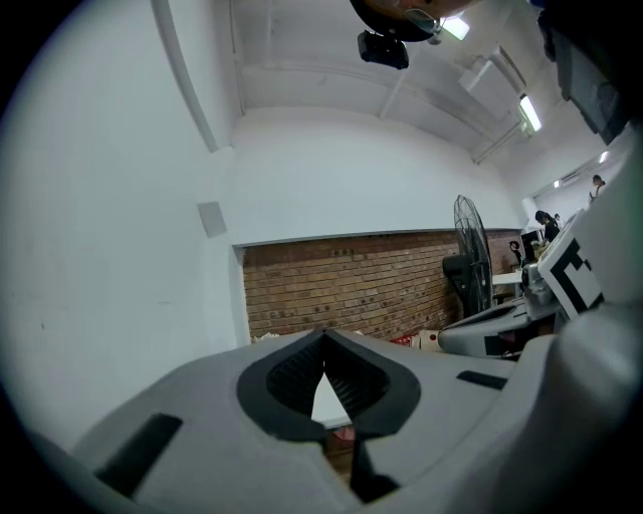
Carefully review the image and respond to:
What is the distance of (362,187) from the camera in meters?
1.194

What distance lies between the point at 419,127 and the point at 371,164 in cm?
162.6

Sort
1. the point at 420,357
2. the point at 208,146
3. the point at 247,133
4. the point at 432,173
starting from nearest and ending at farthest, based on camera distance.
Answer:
the point at 420,357 < the point at 208,146 < the point at 247,133 < the point at 432,173

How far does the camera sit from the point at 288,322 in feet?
3.373

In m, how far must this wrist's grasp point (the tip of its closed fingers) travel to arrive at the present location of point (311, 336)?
0.021

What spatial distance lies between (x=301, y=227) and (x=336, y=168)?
0.635 m

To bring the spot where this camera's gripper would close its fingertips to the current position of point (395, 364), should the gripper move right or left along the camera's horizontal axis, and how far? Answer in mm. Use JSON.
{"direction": "right", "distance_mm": 27}

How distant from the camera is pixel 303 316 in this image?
105.2cm

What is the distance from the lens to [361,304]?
3.713 feet

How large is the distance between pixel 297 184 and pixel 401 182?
99.2 cm

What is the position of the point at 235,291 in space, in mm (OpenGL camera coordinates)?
(-567, -241, -909)

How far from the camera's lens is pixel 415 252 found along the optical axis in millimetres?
1315

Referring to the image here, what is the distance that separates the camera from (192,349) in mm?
536

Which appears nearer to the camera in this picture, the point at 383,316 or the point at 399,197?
the point at 383,316

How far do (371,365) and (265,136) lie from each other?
68.58 inches

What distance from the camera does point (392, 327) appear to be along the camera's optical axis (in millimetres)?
1121

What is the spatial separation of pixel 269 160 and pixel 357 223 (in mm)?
906

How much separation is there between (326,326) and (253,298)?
57.0 centimetres

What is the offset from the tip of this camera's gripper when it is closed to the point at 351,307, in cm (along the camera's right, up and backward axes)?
(22.0, -35.0, -100.6)

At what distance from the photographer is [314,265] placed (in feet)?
3.780

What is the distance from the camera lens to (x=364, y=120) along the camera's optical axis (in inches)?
58.42

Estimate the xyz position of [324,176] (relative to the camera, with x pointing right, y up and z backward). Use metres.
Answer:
(0.021, 0.651, -1.159)

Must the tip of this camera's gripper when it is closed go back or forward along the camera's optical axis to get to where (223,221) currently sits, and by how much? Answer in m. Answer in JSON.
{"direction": "forward", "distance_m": 0.744}

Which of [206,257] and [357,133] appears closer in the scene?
[206,257]

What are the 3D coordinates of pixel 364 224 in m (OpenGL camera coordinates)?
(0.327, 0.237, -1.122)

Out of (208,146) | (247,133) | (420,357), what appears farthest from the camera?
(247,133)

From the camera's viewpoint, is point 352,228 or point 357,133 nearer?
point 352,228
